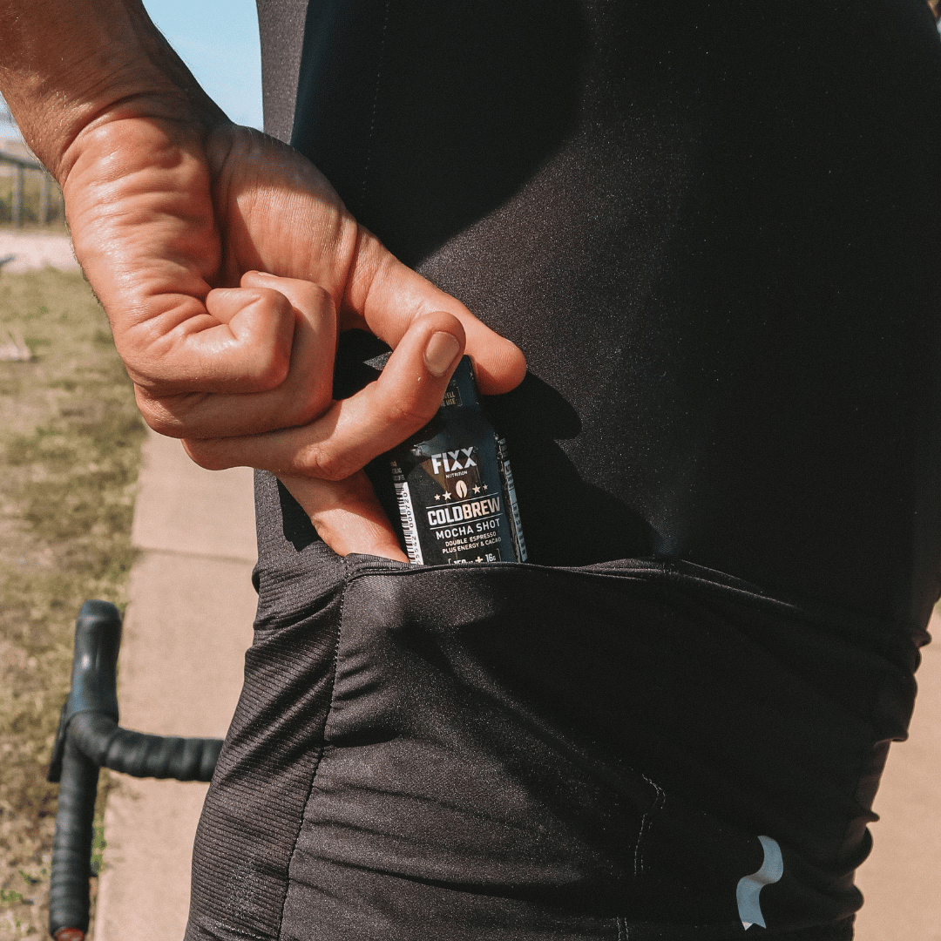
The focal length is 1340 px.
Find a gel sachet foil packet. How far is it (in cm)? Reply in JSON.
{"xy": [456, 484], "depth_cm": 44.0}
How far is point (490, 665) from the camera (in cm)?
43.4
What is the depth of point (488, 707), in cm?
43.7
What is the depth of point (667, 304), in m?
0.466
